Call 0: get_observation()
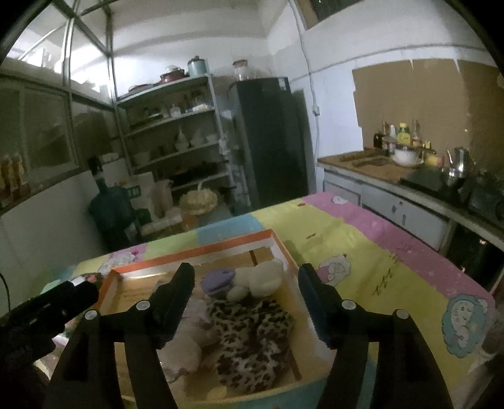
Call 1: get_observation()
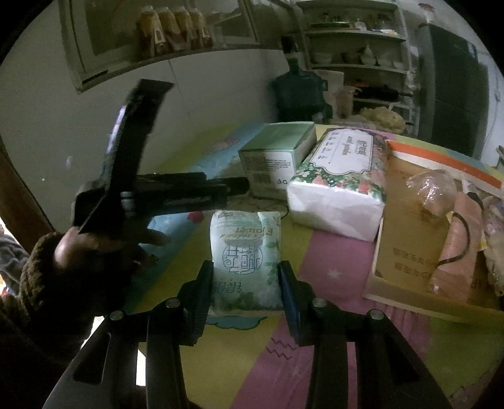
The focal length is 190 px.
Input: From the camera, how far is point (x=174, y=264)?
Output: About 7.7 inches.
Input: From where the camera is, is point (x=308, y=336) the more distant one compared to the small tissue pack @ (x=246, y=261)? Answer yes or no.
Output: No.
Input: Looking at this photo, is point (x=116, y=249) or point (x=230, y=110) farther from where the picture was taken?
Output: Point (x=230, y=110).
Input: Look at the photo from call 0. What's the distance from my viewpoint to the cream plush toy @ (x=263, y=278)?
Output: About 7.8 inches.
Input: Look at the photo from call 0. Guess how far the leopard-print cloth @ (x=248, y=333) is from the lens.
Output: About 5.9 inches.
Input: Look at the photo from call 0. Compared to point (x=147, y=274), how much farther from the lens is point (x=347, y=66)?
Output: About 29.5 inches.
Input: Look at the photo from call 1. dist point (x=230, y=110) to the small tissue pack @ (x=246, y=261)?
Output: About 26.0 inches.
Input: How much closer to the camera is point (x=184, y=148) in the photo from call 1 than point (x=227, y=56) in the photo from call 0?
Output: 51.7 inches.
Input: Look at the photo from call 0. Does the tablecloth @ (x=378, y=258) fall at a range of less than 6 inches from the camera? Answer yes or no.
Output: No.
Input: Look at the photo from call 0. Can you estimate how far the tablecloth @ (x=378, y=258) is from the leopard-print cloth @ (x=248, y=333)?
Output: About 8.2 inches.
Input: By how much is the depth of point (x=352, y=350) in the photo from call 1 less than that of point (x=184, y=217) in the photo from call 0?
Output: 35.7 inches.
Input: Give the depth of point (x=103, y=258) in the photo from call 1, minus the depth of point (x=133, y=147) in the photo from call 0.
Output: -64.8 inches.
